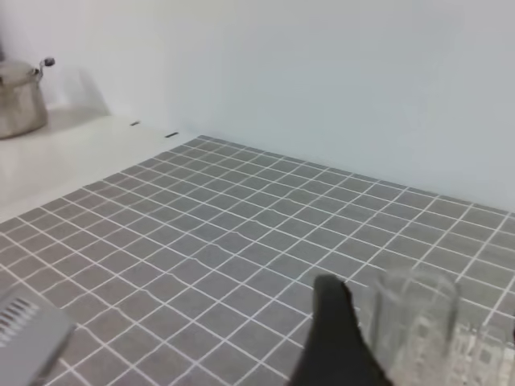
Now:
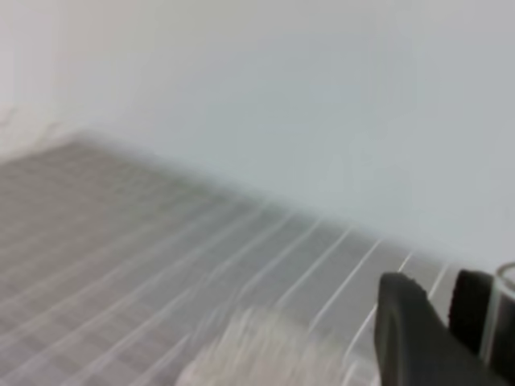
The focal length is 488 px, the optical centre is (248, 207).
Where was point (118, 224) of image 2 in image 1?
[241, 228]
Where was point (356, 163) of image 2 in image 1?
[501, 145]
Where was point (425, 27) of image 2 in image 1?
out of view
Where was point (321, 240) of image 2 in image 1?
[464, 235]
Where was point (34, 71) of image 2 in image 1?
[146, 78]
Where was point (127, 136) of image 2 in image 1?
[239, 133]
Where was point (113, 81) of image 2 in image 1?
[222, 80]
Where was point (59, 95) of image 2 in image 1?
[171, 98]
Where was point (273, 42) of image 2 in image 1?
[395, 18]
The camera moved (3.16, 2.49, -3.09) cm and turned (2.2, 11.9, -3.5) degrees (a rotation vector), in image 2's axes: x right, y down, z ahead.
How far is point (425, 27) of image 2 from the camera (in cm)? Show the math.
In image 1: out of view, so can't triangulate
Depth by eye ~ 61.1 cm
